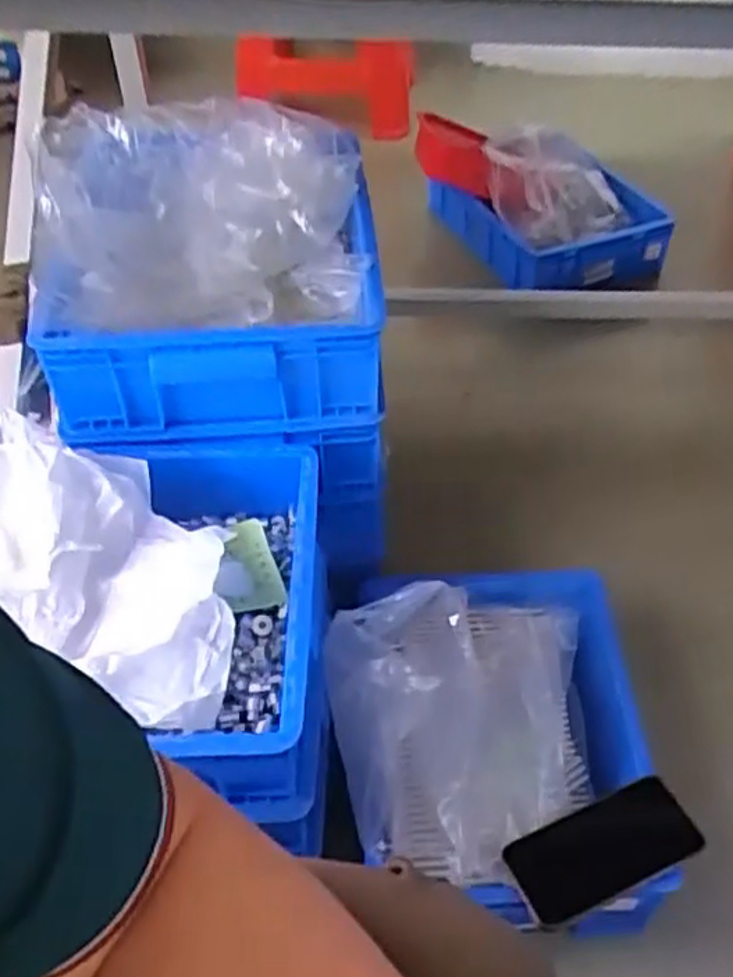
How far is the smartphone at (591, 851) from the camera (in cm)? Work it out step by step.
Opposite edges: (518, 890), (683, 808)
True size parallel to the image plane ≈ 15.5 cm
Size in the image = √((683 - 518)² + (890 - 808)²) = 184 px
Focal length ≈ 870 px
Depth = focal length × true size / size in the image = 870 × 15.5 / 184 = 73.3 cm
